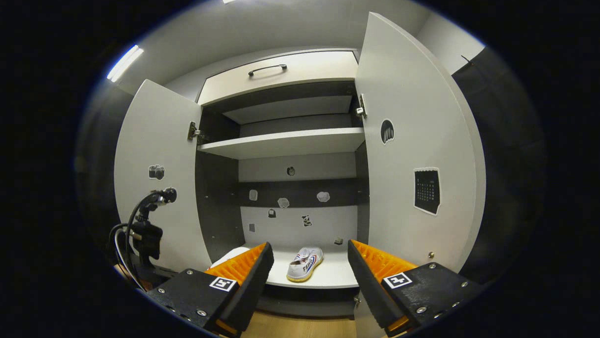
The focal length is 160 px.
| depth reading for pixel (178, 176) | 0.35 m |
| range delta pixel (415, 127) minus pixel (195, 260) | -0.21 m |
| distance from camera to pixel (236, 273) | 0.08 m |
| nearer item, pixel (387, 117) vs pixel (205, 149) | pixel (387, 117) |
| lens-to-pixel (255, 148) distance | 0.48 m |
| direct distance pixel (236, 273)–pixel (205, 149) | 0.48 m |
